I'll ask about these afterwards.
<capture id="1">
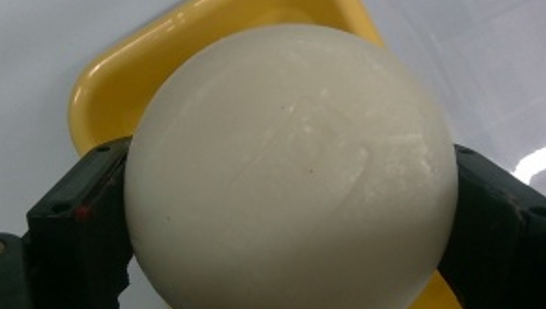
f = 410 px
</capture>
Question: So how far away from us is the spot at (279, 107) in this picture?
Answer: 6.7 centimeters

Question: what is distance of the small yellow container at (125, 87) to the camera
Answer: 11.9 centimeters

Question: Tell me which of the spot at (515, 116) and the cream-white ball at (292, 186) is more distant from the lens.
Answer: The spot at (515, 116)

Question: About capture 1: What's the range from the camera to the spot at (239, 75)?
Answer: 6.9 centimeters

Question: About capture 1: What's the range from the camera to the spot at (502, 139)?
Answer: 15.1 centimeters

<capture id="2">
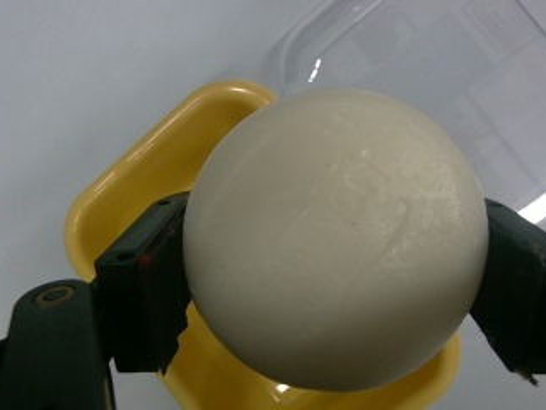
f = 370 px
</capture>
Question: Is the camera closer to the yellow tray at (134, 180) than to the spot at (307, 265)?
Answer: No

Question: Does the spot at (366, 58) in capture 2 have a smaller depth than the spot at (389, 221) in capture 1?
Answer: No

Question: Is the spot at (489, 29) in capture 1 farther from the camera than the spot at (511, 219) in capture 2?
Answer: Yes

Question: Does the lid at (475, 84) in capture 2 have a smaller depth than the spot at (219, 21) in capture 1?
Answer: No

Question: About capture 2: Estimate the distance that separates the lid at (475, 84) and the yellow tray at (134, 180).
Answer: 13.5 centimeters

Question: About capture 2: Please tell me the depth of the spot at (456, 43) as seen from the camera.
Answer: 14.3 centimeters

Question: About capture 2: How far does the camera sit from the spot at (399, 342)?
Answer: 6.8 centimeters

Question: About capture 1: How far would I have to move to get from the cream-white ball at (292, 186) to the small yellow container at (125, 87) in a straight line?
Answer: 7.4 centimeters

